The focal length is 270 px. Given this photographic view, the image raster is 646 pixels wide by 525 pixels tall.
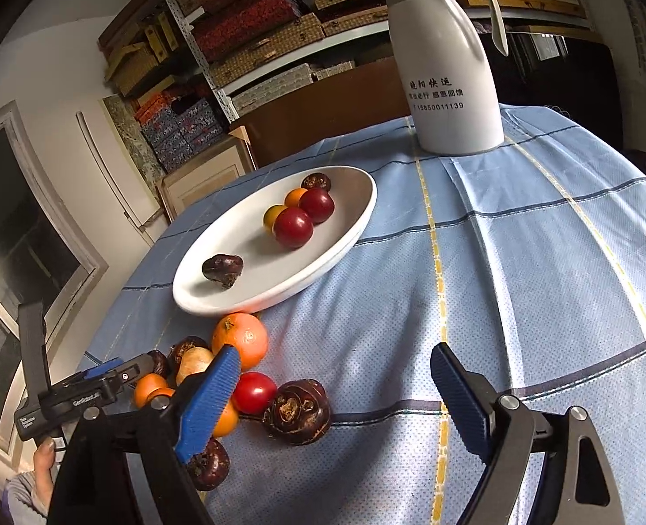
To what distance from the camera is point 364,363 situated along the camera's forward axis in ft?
0.54

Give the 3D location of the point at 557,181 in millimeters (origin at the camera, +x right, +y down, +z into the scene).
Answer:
(250, -92, 202)

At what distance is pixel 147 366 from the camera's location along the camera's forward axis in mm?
205

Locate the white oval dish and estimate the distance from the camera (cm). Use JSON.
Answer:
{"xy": [189, 291], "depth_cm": 28.1}

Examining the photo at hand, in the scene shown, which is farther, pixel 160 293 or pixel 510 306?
pixel 160 293

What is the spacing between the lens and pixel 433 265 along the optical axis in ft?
0.66

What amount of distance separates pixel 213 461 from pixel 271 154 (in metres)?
1.25

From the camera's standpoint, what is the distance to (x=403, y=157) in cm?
37.3

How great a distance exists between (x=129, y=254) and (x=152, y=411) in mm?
1502

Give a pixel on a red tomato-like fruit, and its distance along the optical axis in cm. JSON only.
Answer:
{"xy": [254, 392], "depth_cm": 15.2}

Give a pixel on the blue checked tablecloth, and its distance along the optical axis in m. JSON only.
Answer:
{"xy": [534, 282], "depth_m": 0.147}

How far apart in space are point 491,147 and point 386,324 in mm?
304

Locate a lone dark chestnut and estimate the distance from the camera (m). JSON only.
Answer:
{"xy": [222, 269], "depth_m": 0.263}

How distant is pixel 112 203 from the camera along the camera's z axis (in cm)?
111.1

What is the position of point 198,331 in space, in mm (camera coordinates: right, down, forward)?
(-134, 71, 263)

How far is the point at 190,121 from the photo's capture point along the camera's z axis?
47.74 inches

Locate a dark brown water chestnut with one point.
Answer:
[298,411]

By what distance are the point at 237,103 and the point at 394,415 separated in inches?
53.93

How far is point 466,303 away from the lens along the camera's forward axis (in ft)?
0.54

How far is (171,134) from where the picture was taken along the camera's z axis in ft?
4.15

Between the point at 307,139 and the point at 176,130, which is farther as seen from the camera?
the point at 176,130

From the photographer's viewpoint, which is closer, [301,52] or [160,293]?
[160,293]

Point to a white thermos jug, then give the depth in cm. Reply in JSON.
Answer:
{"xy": [450, 83], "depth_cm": 26.0}
